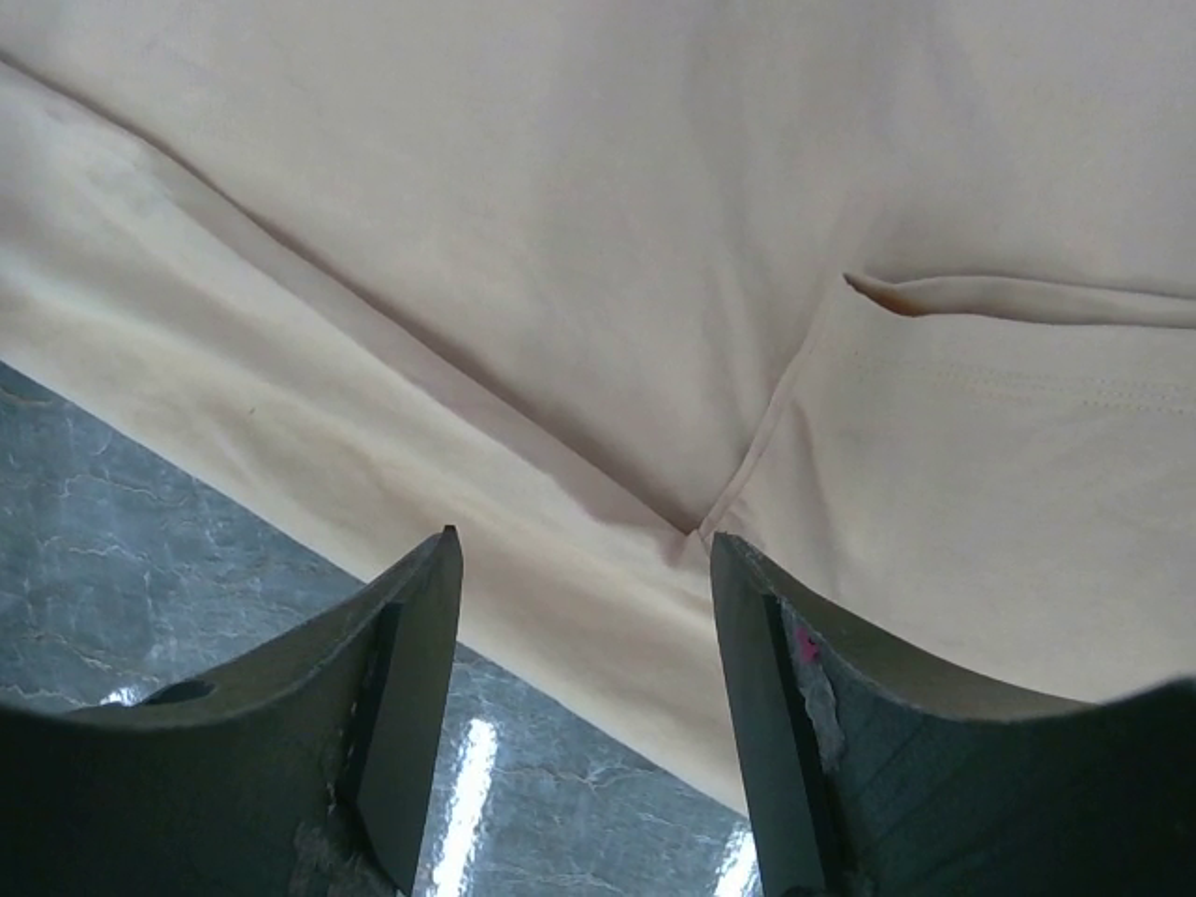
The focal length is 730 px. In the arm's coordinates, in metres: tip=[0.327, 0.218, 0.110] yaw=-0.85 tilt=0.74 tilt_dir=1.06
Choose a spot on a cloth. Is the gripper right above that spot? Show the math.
Cloth: at (408, 266)
Going straight down, the gripper lands at: (671, 467)
Offset right in the image ≈ -0.091 m
Offset up in the image ≈ 0.066 m
Image right, in the arm's axes = (cos(yaw), sin(yaw)) = (cos(-0.85), sin(-0.85)) = (0.660, -0.751)
Image up, in the arm's axes = (-sin(yaw), cos(yaw)) = (0.751, 0.660)
Move = offset right × image right + offset up × image up = -0.091 × (0.660, -0.751) + 0.066 × (0.751, 0.660) = (-0.010, 0.112) m
Target = tip + move = (0.327, 0.218) + (-0.010, 0.112) = (0.317, 0.330) m
Distance to move = √((-0.010)² + 0.112²) = 0.112 m
Lined up (within 0.02 m)? 0.112 ≥ 0.02, so no
